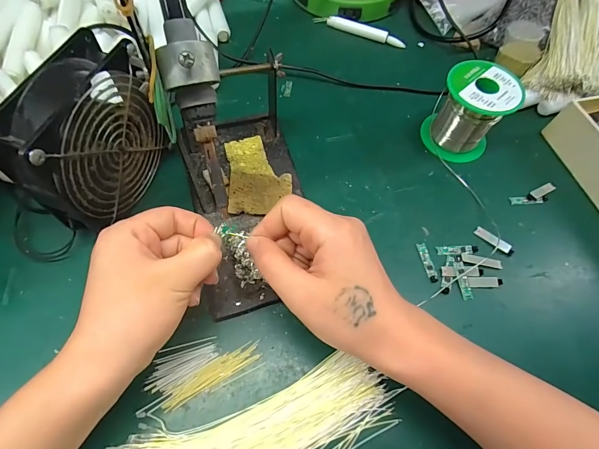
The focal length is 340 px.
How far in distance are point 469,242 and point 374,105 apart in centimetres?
17.8

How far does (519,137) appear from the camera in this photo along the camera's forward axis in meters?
0.37

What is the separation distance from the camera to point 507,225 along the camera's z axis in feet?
1.07

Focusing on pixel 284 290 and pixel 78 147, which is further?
pixel 78 147

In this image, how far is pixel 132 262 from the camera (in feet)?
0.64

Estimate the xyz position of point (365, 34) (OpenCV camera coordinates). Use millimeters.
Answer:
(81, -236, 427)

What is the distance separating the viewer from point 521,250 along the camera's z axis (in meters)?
0.31

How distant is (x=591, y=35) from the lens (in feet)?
1.18

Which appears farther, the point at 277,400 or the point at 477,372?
the point at 277,400

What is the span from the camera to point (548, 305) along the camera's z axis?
29.8 centimetres

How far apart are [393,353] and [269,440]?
109mm

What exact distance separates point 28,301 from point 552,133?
514 mm

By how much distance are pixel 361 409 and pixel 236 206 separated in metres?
0.18

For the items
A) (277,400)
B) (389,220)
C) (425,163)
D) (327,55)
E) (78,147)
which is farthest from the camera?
(327,55)

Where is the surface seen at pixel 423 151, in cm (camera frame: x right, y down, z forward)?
(13.0, -7.7, 36.2)

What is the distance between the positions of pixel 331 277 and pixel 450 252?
0.16 m

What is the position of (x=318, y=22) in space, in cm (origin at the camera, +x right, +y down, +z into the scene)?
(2.4, -25.7, 43.5)

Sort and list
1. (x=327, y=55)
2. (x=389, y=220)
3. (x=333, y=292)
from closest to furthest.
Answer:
1. (x=333, y=292)
2. (x=389, y=220)
3. (x=327, y=55)

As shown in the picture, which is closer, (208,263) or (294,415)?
(208,263)

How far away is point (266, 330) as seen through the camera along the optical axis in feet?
0.89

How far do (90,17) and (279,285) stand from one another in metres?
0.36

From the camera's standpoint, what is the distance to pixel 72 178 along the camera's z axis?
0.743 feet

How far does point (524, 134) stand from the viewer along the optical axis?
376 millimetres
